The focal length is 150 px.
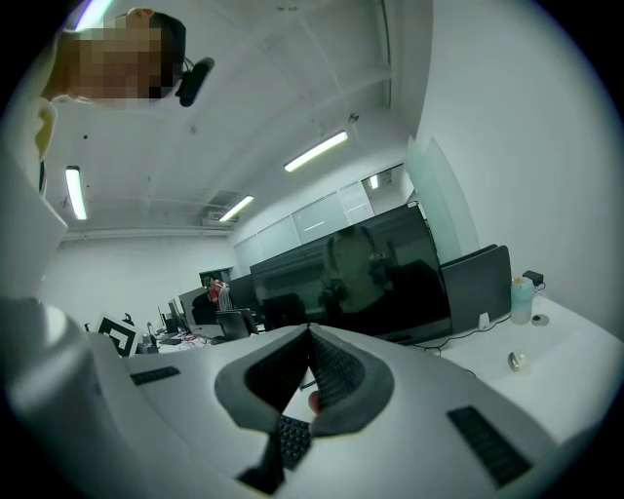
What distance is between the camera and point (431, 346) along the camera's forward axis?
35.1cm

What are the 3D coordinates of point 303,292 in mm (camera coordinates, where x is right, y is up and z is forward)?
(-21, -127, 453)

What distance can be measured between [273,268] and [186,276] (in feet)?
13.291

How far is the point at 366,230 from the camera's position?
379mm

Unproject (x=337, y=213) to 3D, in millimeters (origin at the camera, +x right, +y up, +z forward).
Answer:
(552, 779, 2879)

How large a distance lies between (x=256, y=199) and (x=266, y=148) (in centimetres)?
142.0

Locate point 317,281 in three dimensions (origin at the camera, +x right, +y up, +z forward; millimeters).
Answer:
(21, -86, 435)

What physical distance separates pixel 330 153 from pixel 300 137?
69.3 cm

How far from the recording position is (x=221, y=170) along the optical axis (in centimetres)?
267.1

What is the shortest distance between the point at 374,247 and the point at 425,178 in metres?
2.491

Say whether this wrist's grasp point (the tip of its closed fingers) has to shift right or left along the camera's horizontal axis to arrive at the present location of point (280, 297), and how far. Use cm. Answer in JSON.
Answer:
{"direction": "left", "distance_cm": 9.8}

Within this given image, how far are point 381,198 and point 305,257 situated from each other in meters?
3.071

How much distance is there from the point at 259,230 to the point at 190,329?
122.81 inches

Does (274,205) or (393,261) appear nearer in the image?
(393,261)

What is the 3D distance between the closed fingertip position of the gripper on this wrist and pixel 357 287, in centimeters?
30.9

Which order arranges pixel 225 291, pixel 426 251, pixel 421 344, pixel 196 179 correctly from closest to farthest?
pixel 426 251, pixel 421 344, pixel 225 291, pixel 196 179

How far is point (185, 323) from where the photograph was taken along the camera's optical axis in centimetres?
113.9

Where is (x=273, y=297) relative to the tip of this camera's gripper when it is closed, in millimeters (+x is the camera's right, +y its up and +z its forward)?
(-126, -110, 401)

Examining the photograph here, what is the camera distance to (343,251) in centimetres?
40.4

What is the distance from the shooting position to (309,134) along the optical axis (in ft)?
8.296

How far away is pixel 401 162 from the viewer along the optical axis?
223.9 centimetres

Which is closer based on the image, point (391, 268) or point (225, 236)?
point (391, 268)

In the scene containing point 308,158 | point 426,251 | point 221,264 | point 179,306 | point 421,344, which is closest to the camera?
point 426,251

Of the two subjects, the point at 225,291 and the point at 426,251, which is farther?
the point at 225,291

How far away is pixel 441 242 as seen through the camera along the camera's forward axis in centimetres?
193.0

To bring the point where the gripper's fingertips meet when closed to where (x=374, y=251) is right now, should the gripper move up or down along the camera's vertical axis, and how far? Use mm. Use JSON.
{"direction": "up", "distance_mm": 55}

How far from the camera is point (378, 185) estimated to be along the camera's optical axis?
283.1 cm
